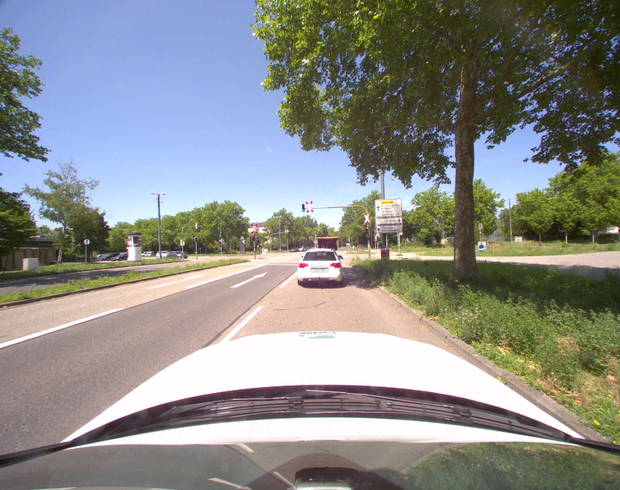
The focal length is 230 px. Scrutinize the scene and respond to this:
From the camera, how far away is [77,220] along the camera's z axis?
1185 inches

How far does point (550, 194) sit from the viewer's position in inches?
1926

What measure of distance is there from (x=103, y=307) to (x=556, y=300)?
11115 millimetres

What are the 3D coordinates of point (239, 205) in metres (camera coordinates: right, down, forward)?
(-23.11, -11.65, 71.80)

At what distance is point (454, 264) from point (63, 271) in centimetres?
2290

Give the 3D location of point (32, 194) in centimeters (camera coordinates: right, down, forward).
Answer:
(-3405, -587, 2804)

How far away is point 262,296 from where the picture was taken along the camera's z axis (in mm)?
7103

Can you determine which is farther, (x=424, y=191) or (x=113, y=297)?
(x=424, y=191)

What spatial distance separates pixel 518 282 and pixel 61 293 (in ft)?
47.0

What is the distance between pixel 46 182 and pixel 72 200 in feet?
9.58

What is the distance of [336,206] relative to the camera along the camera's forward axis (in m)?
24.3

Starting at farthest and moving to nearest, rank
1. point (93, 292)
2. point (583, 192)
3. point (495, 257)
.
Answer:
point (583, 192) → point (495, 257) → point (93, 292)

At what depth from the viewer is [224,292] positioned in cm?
774

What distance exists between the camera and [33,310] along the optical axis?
19.5 ft

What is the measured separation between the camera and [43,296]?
24.0 feet

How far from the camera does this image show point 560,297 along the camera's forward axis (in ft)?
17.8

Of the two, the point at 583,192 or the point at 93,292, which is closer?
the point at 93,292

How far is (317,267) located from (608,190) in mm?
58700

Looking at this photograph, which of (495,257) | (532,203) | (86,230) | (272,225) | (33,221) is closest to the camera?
(495,257)

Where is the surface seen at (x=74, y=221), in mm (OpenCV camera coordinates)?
(-31233, -2825, 30242)

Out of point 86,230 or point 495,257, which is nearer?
point 495,257

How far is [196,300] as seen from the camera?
6729 mm

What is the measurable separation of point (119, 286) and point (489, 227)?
1861 inches
